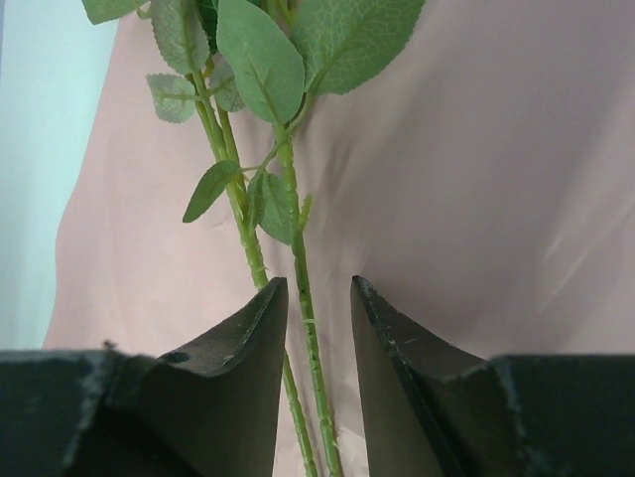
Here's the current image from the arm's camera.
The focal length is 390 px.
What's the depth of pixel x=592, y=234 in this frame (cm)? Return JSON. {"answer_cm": 10.7}
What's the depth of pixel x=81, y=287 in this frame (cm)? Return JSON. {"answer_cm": 28.0}
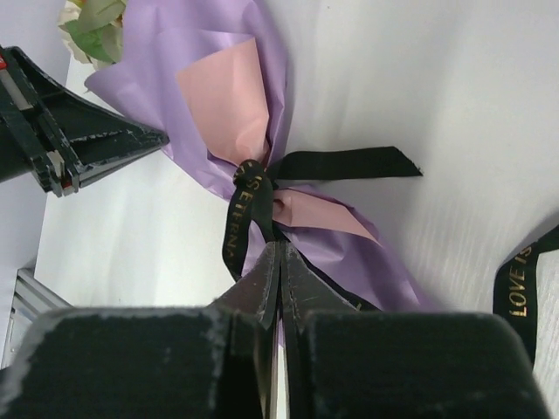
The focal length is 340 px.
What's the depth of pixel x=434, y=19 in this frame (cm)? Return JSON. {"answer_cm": 25.7}
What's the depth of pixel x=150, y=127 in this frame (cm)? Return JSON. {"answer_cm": 29.8}
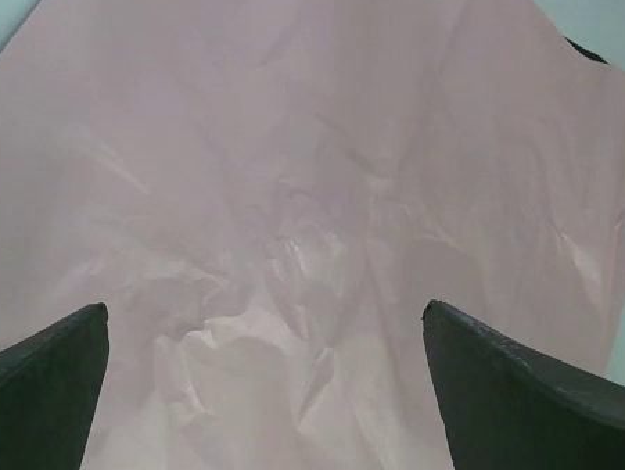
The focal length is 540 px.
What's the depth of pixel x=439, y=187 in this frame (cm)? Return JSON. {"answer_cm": 44.0}
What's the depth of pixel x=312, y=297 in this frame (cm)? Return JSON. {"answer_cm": 36.7}
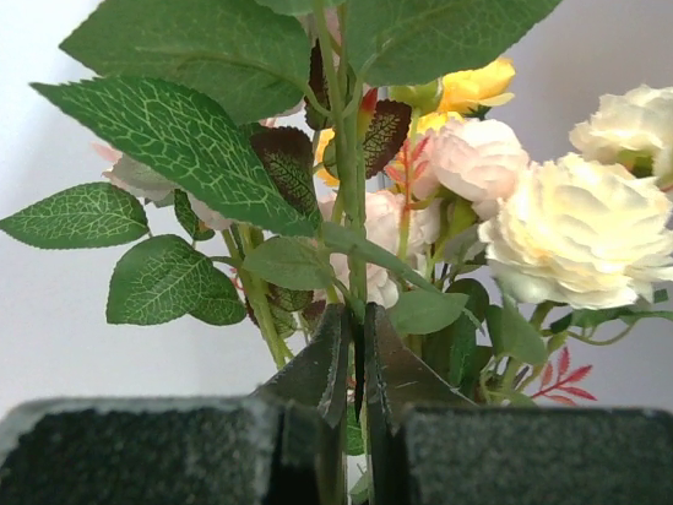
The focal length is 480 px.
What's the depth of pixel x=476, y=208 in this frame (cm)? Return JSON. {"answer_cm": 20.6}
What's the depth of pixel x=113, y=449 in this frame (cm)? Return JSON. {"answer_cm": 3.3}
